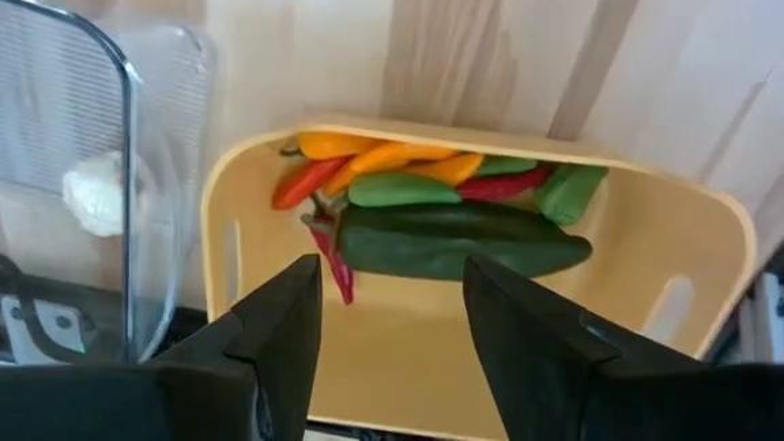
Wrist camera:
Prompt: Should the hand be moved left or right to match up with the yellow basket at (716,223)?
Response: right

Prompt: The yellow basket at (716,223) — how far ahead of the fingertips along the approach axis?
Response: approximately 2.0 in

